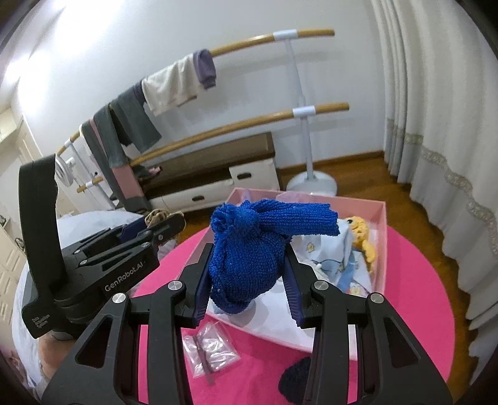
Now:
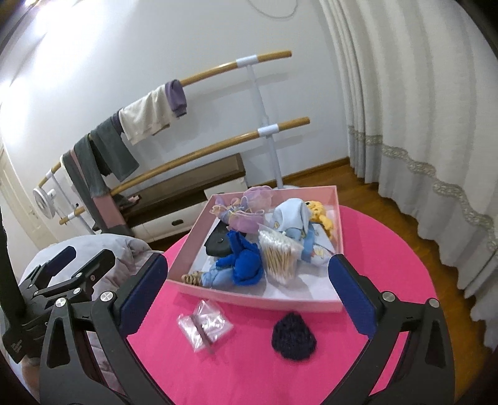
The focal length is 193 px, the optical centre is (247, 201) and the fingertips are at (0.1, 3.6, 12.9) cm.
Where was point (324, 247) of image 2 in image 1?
[362, 285]
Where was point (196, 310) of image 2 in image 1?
[201, 331]
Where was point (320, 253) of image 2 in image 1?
[356, 292]
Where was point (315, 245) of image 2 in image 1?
[353, 283]
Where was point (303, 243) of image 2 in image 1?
[339, 278]
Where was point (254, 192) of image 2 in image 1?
[289, 196]
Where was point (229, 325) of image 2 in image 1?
[235, 355]
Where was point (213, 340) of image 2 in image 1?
[214, 368]
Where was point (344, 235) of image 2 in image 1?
[386, 270]
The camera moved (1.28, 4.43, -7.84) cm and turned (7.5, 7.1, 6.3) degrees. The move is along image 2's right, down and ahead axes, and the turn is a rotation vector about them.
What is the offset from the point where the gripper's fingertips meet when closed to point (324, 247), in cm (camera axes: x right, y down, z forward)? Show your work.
Same point in image 1: (362, 285)
Lens distortion: too large to triangulate
Depth by eye ≈ 27.2 cm
Right of the camera ≈ 11.9 cm
Down from the camera ≈ 7.1 cm
Offset = (right, down, depth) − fingertips = (11.9, 7.1, 27.2) − (0.1, 3.6, 12.9) = (11.8, 3.5, 14.3) cm
Is that point where the fingertips would close? no
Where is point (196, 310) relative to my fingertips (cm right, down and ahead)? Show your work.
Same point in image 1: (201, 331)
Lens distortion: too large to triangulate
Depth by eye ≈ 26.0 cm
Right of the camera ≈ -7.9 cm
Down from the camera ≈ 17.2 cm
Offset = (right, down, depth) − fingertips = (-7.9, 17.2, 26.0) − (0.1, 3.6, 12.9) = (-8.0, 13.6, 13.1) cm
Is that point where the fingertips would close? no
